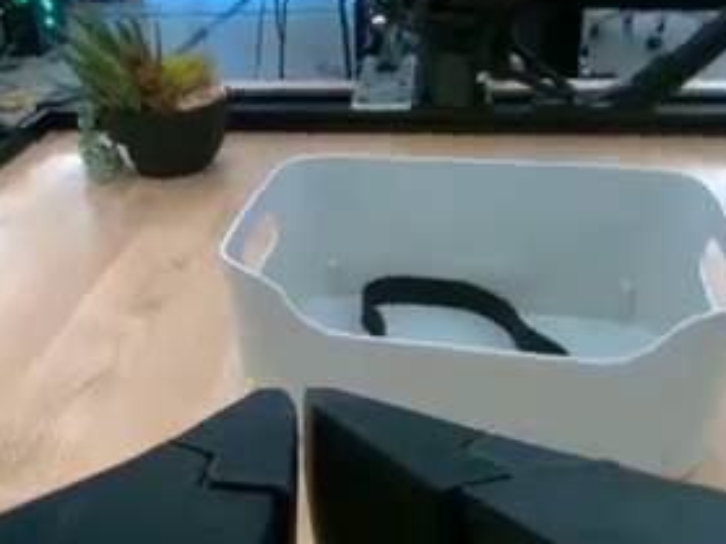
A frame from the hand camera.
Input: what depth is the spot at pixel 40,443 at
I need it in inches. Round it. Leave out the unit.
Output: 14
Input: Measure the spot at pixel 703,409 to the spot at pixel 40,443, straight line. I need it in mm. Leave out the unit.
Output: 261
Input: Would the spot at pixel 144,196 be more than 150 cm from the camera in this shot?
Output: No.
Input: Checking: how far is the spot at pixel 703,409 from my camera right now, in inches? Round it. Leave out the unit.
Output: 13
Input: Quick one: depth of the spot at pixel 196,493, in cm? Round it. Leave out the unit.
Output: 7
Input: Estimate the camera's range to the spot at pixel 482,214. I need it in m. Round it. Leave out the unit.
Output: 0.43
